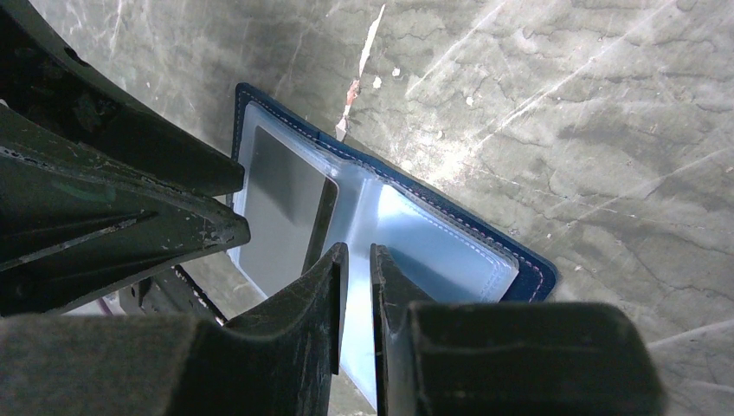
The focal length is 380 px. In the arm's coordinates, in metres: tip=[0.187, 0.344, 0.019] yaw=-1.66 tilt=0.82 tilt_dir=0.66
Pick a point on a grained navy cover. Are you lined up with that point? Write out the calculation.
Grained navy cover: pixel (533, 283)
Going straight down, the gripper lands at: (376, 244)
Gap right in the picture ≈ 0.064 m
Gap up in the picture ≈ 0.003 m
Picture right, in the arm's axes = (cos(yaw), sin(yaw)) = (cos(-1.66), sin(-1.66)) = (-0.089, -0.996)
Picture up, in the arm's axes = (-sin(yaw), cos(yaw)) = (0.996, -0.089)
Move = gap right * picture right + gap up * picture up = 0.064 * (-0.089, -0.996) + 0.003 * (0.996, -0.089) = (-0.003, -0.064) m
Goal = tip + move = (0.187, 0.344) + (-0.003, -0.064) = (0.184, 0.280) m
Distance to move = sqrt((-0.003)^2 + (-0.064)^2) = 0.064 m
Lined up (within 0.02 m)? 0.064 >= 0.02, so no
